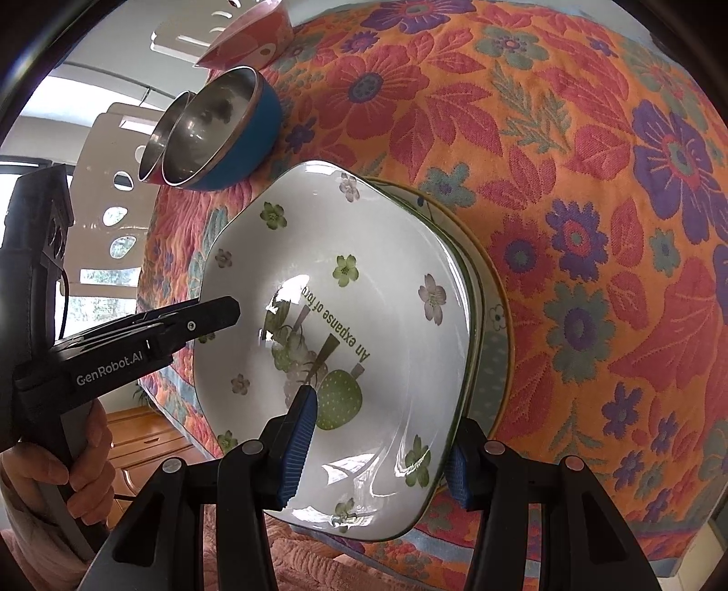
Question: Work out how far the spot at column 136, row 274 is from the camera's viewpoint. Give it in centimetres. Tell me briefly.
Answer: It's about 35.6 centimetres away.

Question: Work out how far the spot at column 523, row 428 is from the camera's viewpoint. Give it in centimetres. Tell me briefly.
Answer: It's about 12.2 centimetres away.

Question: Work out how far the spot at column 270, row 208 is from the camera's viewpoint. Give it in centimetres. Tell me briefly.
Answer: It's about 14.4 centimetres away.

Question: Work out how far the spot at column 305, row 195 is from the camera's viewpoint. Give it in centimetres. Tell me briefly.
Answer: It's about 13.1 centimetres away.

Question: Work out how far the spot at column 402, row 268 is from the camera's viewpoint. Give it in centimetres. Tell me briefly.
Answer: It's about 11.1 centimetres away.

Question: Work out how far the spot at column 473, row 426 is from the camera's viewpoint. Give it in centimetres. Tell me briefly.
Answer: It's about 8.9 centimetres away.

